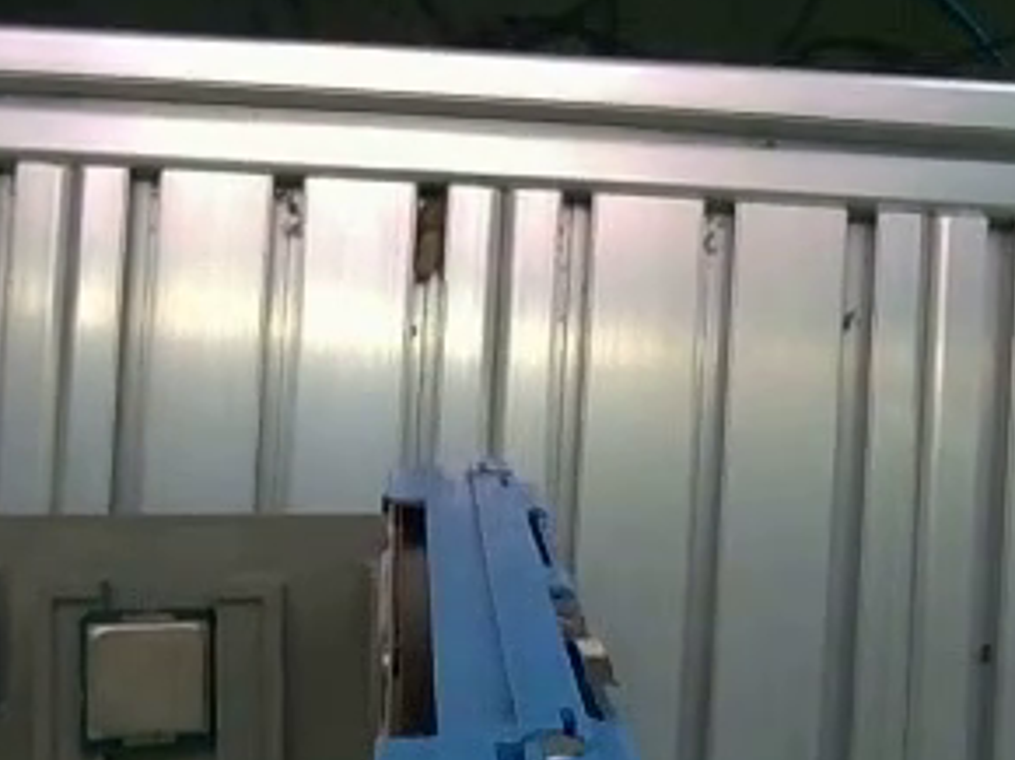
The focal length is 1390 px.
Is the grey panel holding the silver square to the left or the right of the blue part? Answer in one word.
Left
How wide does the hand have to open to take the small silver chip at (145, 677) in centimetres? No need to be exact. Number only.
3
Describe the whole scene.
A shiny silver metal surface with long parallel grooves fills most of the view, with a dark area beyond its far edge. A blue part sticks up from the bottom of the photo. To its left is a grey panel with a silver square set in a dark-edged recess.
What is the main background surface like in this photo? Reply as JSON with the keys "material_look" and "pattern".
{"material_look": "shiny silver metal", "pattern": "long parallel grooves"}
